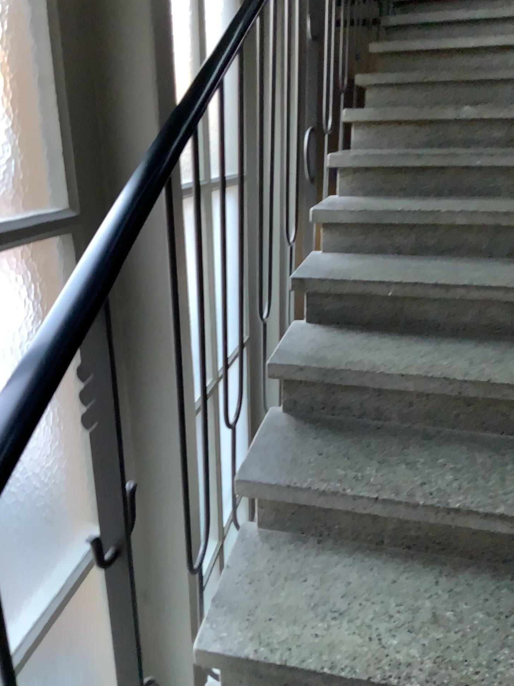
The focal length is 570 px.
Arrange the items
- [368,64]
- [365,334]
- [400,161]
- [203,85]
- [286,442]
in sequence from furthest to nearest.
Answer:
[368,64], [400,161], [365,334], [286,442], [203,85]

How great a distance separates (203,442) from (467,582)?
63cm

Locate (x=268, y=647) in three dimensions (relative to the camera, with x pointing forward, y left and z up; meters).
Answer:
(1.07, -0.02, -0.57)

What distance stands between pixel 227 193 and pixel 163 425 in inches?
28.2

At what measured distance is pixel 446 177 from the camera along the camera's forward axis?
2.18 metres

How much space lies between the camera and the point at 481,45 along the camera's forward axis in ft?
9.22

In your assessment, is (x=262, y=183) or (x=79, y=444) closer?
(x=262, y=183)

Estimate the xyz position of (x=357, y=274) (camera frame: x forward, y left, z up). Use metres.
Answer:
(1.77, -0.31, 0.21)

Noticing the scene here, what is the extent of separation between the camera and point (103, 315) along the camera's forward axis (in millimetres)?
657

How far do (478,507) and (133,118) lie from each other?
3.84 feet

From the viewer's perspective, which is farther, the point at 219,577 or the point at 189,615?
the point at 189,615

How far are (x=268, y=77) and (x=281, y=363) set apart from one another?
0.75 meters

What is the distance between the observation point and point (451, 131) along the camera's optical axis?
2369mm

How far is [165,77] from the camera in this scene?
1.31m

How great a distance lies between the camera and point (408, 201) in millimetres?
2008

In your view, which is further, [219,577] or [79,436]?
[79,436]

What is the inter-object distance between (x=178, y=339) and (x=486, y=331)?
91 centimetres

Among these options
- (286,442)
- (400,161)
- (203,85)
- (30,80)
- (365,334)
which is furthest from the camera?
(400,161)

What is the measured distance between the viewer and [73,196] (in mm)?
1302

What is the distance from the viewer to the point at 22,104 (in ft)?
3.97

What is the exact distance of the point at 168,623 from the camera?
1.83 meters

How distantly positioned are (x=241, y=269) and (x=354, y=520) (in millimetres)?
664

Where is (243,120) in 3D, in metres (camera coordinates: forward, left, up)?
(1.29, 0.03, 0.51)
